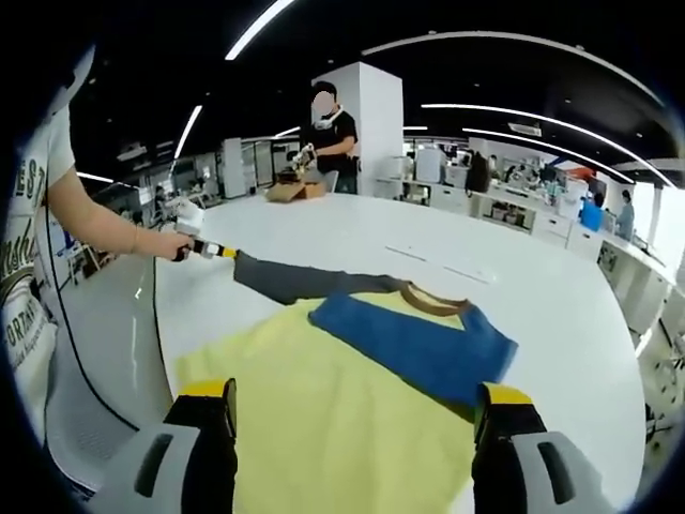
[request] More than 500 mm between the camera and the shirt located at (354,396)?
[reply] no
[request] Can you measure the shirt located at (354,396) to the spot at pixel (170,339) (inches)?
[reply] The distance is about 13.1 in.
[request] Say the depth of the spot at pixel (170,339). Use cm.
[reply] Around 29.5 cm.
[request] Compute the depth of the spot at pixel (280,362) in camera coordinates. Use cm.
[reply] That's 26.6 cm.
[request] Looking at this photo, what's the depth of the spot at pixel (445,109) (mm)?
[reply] It's about 4065 mm away.
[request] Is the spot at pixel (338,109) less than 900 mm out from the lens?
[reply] no
